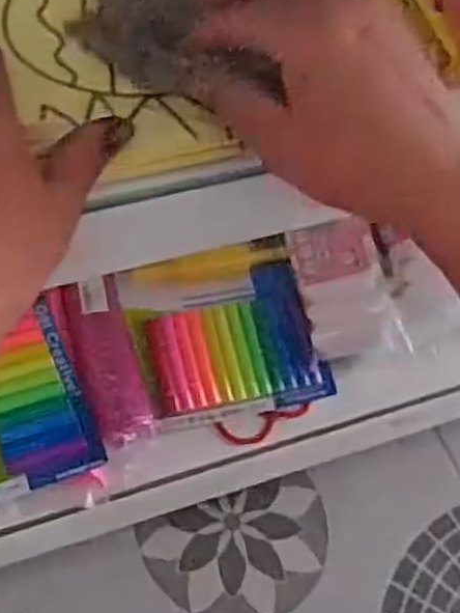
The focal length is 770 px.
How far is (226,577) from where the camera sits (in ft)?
2.351

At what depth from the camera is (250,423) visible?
66.7cm

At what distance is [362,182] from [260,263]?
400mm

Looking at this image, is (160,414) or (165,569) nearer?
(160,414)

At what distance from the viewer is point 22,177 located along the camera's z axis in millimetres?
273

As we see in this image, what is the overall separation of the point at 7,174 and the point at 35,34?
115mm

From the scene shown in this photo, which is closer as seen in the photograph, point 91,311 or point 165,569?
point 91,311

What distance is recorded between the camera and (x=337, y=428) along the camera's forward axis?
0.698m

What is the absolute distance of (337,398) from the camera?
27.30 inches

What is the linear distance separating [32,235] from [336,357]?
17.61 inches

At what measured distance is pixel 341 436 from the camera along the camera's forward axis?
704 mm

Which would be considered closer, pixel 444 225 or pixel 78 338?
pixel 444 225

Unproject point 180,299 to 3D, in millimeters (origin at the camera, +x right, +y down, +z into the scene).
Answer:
(-44, -6, 668)

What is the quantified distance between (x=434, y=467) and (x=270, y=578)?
0.209m

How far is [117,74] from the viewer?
345 millimetres

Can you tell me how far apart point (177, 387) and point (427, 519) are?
31.8cm

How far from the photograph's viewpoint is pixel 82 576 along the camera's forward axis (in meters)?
0.680

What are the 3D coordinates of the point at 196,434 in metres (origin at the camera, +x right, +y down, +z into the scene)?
(-0.029, 0.108, 0.647)

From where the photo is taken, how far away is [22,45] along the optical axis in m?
0.348

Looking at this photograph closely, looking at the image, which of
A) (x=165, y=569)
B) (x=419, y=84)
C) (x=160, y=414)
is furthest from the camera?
(x=165, y=569)

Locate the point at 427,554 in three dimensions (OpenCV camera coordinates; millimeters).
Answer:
(190, 242, 774)

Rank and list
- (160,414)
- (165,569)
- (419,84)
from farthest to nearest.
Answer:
(165,569), (160,414), (419,84)

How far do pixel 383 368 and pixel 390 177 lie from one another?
0.410 m
